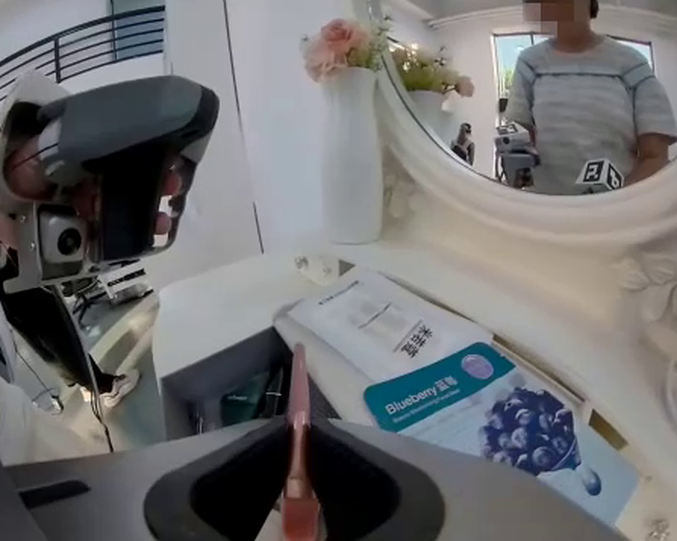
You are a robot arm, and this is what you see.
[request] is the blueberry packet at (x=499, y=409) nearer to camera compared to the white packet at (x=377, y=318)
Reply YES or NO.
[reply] YES
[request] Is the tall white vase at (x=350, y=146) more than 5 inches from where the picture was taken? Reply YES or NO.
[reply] YES
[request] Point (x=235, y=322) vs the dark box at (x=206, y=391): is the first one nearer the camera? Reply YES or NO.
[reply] NO
